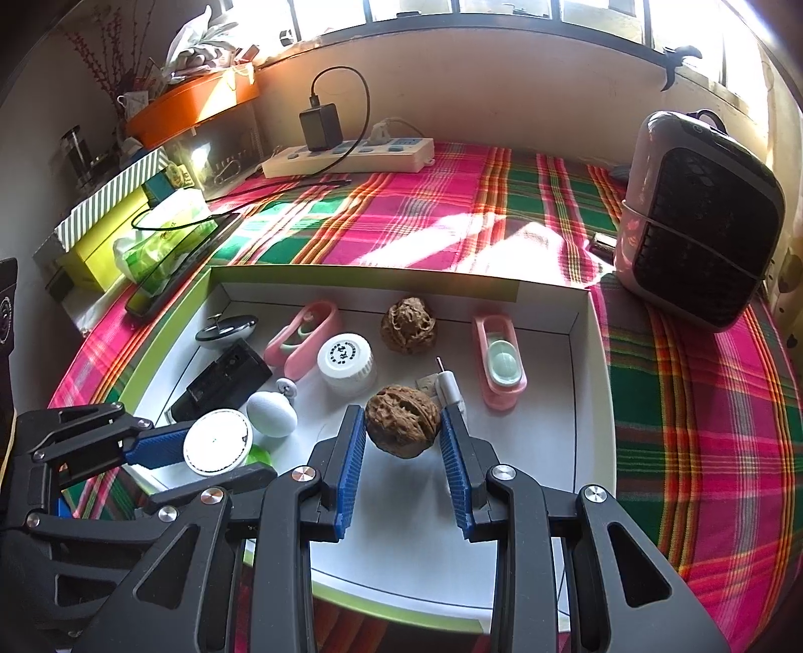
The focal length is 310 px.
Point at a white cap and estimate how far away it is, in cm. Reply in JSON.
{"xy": [344, 356], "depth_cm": 14.5}
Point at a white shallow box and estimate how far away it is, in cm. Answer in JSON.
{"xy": [402, 563], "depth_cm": 10.0}
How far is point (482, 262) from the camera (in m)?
0.207
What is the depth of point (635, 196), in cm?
13.2
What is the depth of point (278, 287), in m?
0.187
